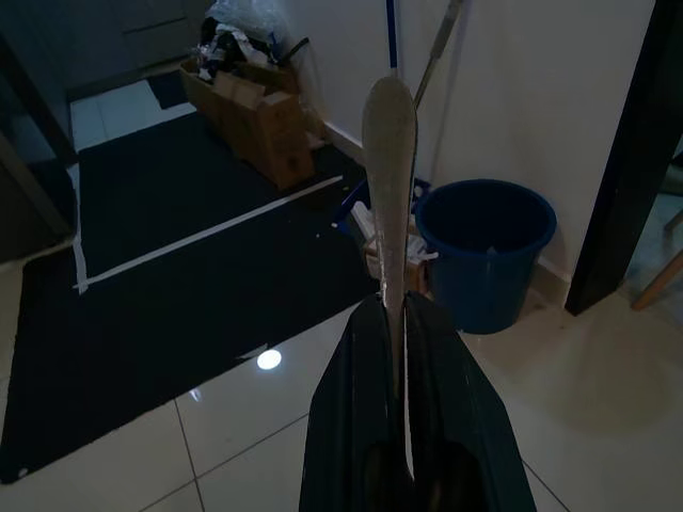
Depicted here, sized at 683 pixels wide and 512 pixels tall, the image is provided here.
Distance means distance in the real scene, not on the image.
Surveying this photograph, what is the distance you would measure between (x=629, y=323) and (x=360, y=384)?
1084 millimetres

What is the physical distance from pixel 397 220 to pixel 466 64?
96.3 cm

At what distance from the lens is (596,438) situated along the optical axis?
0.806m

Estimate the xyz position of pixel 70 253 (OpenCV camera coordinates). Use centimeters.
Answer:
(-91.5, 0.6, 145.9)

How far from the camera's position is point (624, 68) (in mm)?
681

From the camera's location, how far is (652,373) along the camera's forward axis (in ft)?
2.868

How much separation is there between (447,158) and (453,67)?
24.2 cm

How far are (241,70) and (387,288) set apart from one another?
1.654 m

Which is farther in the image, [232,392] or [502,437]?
[232,392]

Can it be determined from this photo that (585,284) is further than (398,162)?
Yes

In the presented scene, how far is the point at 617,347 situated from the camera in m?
0.924

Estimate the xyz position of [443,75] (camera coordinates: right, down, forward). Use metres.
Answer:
(0.228, -0.413, 1.034)

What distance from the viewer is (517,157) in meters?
0.952

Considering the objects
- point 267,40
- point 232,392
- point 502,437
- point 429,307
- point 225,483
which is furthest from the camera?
point 267,40

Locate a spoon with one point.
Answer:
[388,193]

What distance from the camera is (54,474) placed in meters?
0.893

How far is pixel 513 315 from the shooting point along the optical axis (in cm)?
97.1

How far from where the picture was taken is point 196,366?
1.037 m
